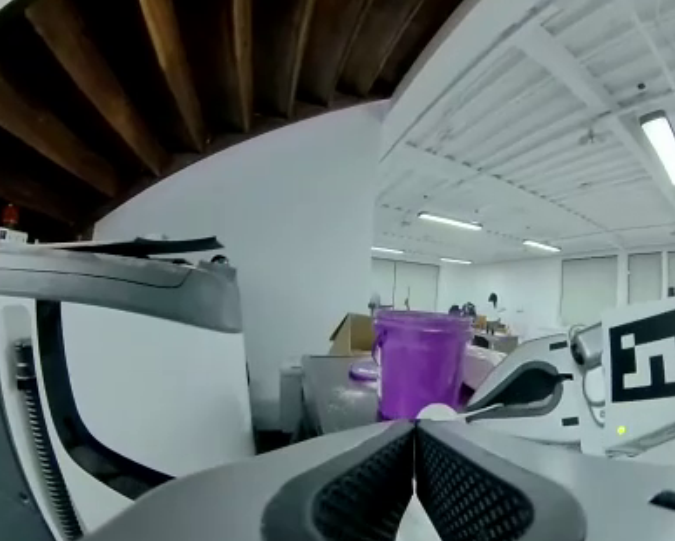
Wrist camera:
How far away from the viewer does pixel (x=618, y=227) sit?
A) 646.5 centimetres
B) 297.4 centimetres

B

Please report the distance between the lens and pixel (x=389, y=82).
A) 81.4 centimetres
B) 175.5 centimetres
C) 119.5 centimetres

B

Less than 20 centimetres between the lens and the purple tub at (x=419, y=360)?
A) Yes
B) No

B

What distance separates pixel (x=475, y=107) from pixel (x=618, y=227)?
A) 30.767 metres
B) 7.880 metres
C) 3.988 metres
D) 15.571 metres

C

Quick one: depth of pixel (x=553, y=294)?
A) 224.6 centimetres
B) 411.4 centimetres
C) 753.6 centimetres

B

